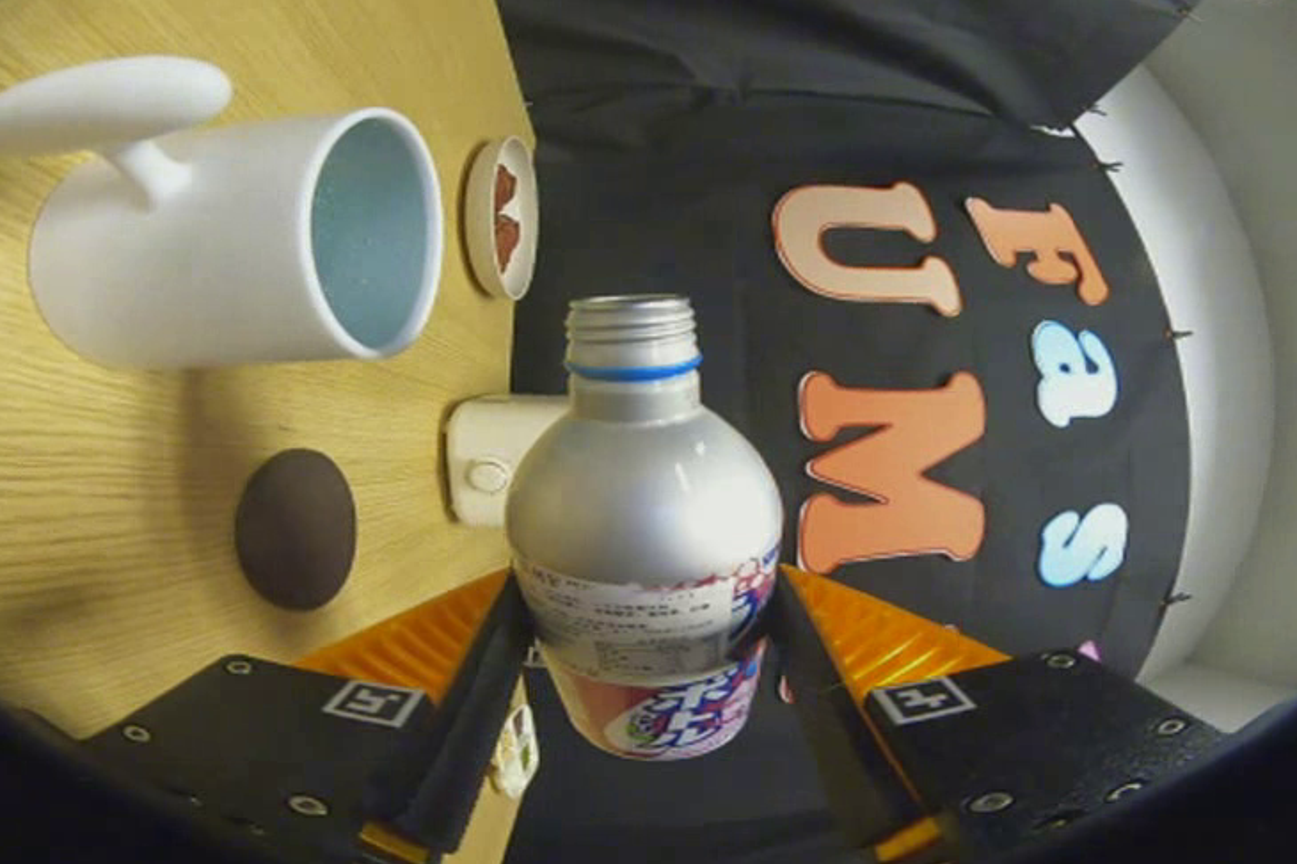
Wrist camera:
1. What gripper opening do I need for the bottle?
The real width of the bottle is roughly 0.058 m.
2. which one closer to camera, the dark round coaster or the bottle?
From the camera's viewpoint, the closer of the dark round coaster and the bottle is the bottle.
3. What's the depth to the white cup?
The white cup has a depth from the camera of 0.091 m.
